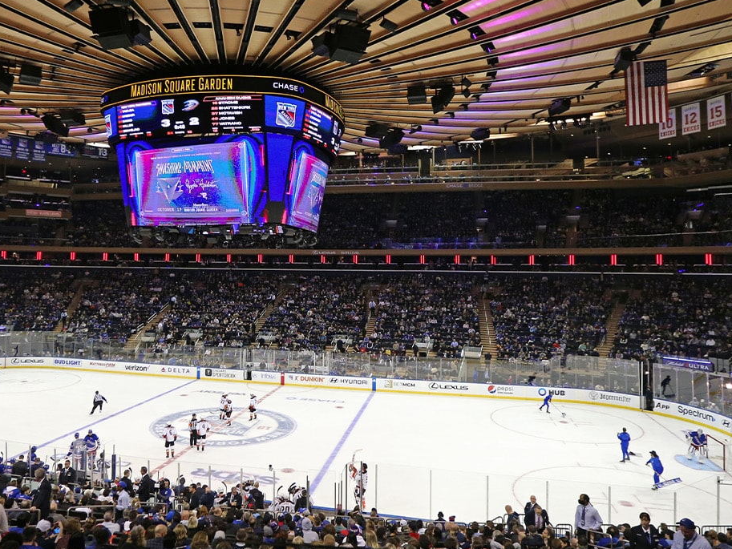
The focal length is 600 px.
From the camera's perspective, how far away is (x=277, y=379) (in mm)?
31678

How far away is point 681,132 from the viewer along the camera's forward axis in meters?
23.6

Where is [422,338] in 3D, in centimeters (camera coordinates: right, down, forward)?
(323, 383, 3718)

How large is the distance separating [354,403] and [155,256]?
25.9m

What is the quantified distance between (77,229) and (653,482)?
136 ft

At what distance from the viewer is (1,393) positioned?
1052 inches

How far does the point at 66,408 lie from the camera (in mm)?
24421

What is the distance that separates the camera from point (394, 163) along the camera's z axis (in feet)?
136

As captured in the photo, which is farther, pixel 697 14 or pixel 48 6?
pixel 697 14

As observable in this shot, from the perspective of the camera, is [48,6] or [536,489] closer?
[48,6]

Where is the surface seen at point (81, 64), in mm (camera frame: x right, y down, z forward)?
(-5979, -4416, 11633)

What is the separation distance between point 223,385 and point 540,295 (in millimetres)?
20855

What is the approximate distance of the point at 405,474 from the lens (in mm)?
17037

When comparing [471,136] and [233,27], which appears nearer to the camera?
[233,27]

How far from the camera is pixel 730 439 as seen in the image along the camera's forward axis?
22.4 meters

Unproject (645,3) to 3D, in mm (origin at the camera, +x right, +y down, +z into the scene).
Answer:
(3877, -3822, 8732)

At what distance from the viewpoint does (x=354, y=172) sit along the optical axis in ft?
132

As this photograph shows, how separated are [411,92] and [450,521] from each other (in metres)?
9.09

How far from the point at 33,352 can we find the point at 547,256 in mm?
33122

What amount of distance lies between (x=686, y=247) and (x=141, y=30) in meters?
31.5

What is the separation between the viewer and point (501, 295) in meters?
40.9

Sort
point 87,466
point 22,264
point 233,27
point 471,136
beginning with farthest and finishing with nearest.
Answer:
point 22,264 > point 471,136 > point 87,466 > point 233,27

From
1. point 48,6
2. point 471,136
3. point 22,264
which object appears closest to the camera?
point 48,6
